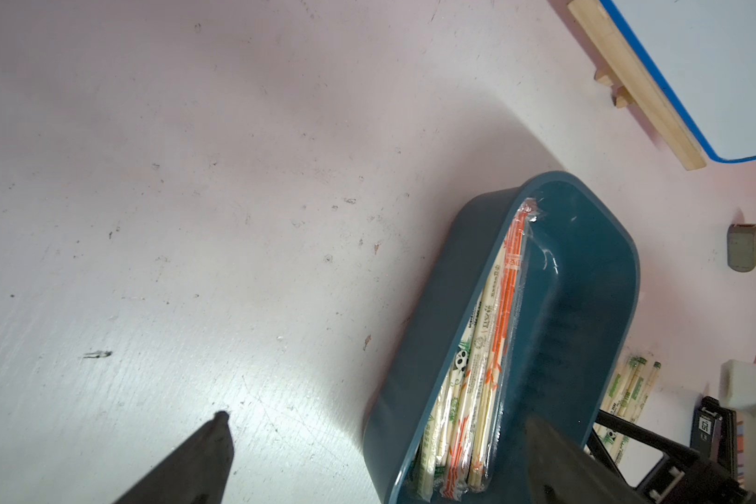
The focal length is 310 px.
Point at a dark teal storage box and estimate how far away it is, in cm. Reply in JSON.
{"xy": [582, 270], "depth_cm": 26.9}
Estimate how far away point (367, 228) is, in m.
0.206
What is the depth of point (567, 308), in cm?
27.7
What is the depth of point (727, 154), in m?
0.302
